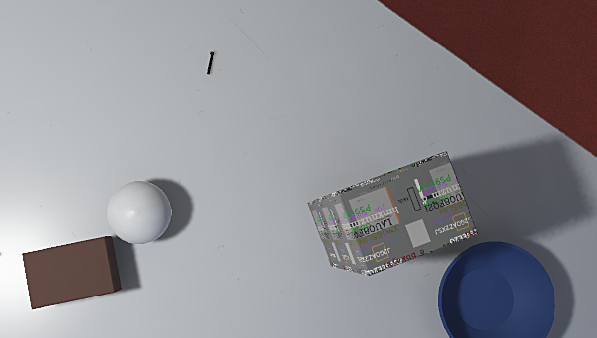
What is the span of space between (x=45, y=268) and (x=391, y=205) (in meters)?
0.304

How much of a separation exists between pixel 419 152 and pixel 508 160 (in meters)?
0.089

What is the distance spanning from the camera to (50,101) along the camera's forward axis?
25.59 inches

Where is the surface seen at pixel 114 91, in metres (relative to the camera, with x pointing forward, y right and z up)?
(0.658, -0.176, 0.074)

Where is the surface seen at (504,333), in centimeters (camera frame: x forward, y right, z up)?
(67.0, 19.3, -15.5)

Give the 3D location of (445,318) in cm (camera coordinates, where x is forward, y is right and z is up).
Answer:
(65.1, 13.4, -13.7)

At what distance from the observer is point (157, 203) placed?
23.78 inches

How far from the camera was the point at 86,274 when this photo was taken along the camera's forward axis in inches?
23.57

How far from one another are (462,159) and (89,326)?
38.7 cm

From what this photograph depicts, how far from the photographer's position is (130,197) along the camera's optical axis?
0.598 metres

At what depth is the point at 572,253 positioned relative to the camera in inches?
27.35

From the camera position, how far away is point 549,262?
0.691 metres

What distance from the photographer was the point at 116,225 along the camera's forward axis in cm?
60.1

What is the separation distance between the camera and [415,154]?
2.251 feet

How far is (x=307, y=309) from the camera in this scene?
2.163 feet
